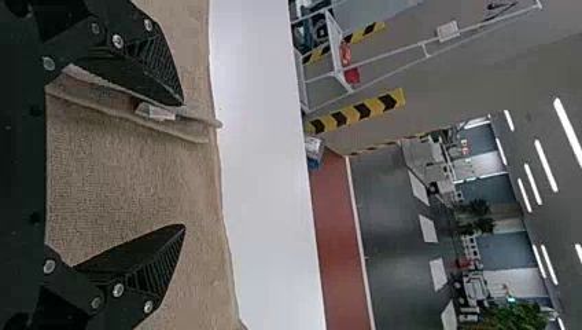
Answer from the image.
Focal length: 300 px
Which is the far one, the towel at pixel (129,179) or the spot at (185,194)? the spot at (185,194)
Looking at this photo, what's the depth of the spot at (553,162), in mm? 6339 mm
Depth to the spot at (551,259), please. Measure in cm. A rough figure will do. 914 cm
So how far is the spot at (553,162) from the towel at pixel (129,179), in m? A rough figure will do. 8.34 m
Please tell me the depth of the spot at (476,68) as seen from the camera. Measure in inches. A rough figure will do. 71 in
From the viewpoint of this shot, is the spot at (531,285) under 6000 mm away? nope
